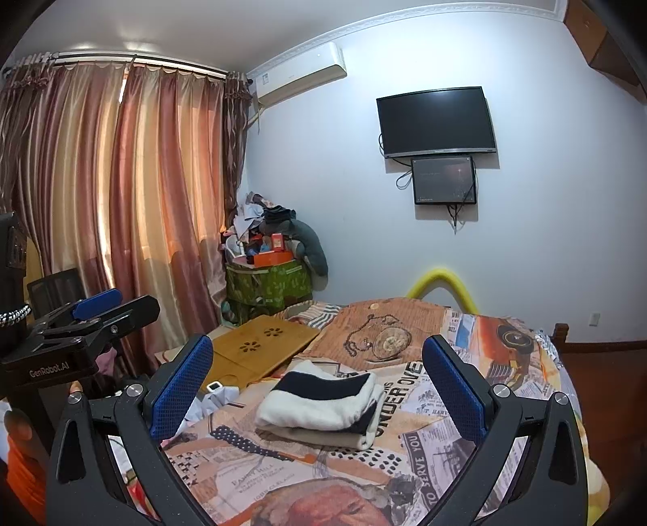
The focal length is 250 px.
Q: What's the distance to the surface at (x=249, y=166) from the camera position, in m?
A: Maybe 2.207m.
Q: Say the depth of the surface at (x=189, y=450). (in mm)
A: It's roughly 331mm from the lens.
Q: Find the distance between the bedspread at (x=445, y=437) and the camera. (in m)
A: Roughly 0.316m.
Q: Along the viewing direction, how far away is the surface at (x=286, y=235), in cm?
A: The depth is 180.6cm.
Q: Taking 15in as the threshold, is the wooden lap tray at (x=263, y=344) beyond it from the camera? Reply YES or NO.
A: YES
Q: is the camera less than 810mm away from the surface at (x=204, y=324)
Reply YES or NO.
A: NO
